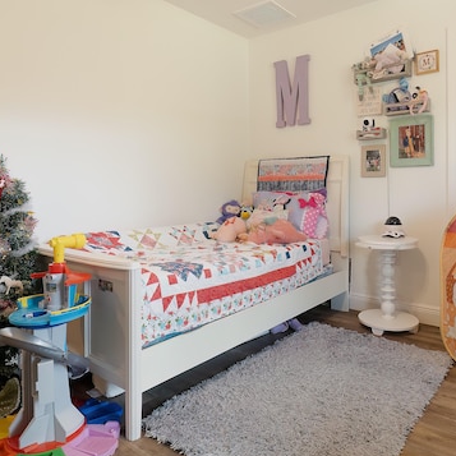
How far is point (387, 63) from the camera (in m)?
2.96
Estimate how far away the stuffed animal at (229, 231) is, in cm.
313.3
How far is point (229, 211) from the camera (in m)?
3.50
